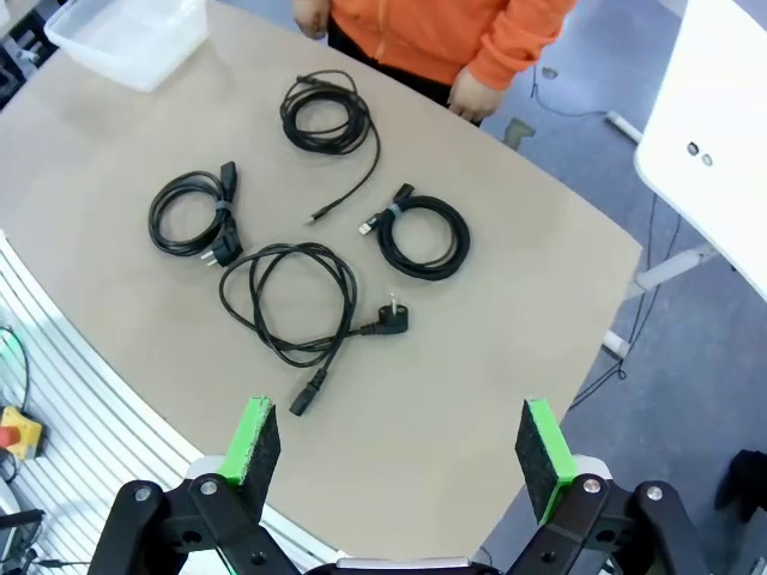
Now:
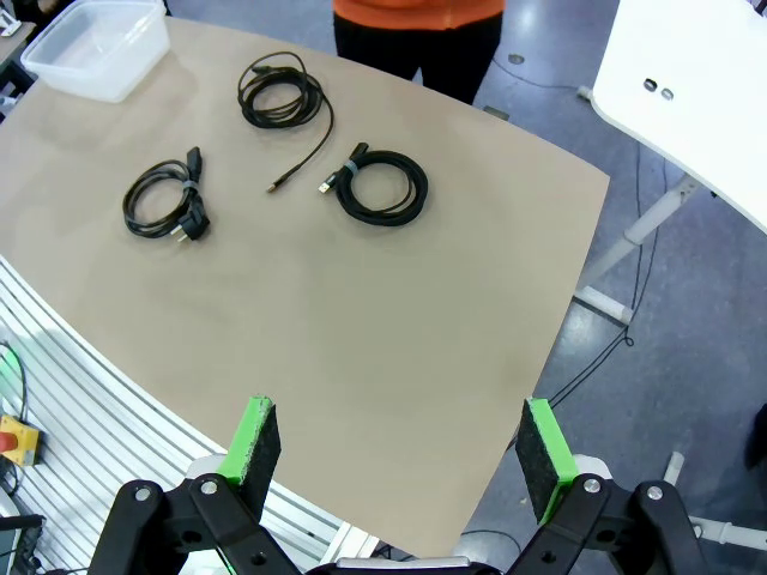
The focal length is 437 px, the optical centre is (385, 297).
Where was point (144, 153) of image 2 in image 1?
[173, 157]
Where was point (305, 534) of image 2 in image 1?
[303, 553]
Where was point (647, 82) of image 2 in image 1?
[691, 145]
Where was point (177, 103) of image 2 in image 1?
[213, 104]
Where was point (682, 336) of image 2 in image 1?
[672, 375]
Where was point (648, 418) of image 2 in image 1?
[629, 451]
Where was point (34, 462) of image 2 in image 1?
[35, 456]
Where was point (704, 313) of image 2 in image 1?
[696, 355]
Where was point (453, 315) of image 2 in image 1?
[479, 377]
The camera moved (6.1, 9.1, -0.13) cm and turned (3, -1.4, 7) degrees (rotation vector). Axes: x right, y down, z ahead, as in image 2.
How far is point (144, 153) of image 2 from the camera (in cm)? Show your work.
Match in image 1: (173, 157)
Lens distortion: too large to triangulate
Estimated depth ≈ 61.0 cm
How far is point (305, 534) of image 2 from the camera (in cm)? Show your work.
Match in image 1: (303, 553)
Lens distortion: too large to triangulate
Estimated depth ≈ 58.0 cm
